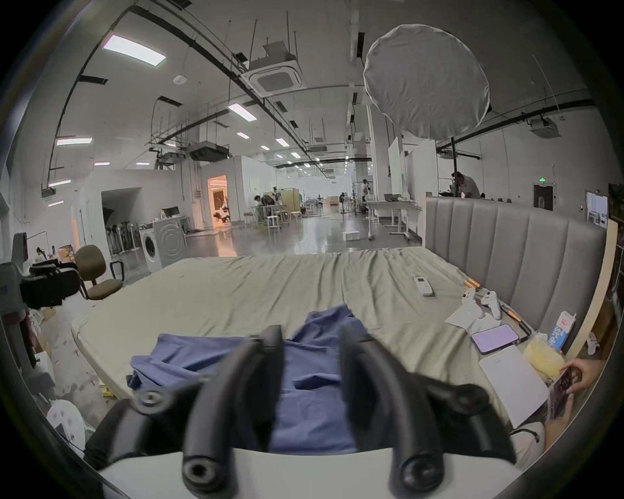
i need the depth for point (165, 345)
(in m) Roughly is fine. Approximately 0.4 metres.
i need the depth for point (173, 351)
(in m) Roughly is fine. Somewhere near 0.4 metres.
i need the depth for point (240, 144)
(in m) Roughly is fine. 7.1 metres, roughly.
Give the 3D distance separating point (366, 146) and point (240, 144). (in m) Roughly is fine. Best guess: 5.7 metres.
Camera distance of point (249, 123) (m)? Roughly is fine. 6.3 metres from the camera.
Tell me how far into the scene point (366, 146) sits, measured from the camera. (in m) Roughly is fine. I'd estimate 7.0 metres.
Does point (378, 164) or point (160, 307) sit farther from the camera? Point (378, 164) sits farther back.
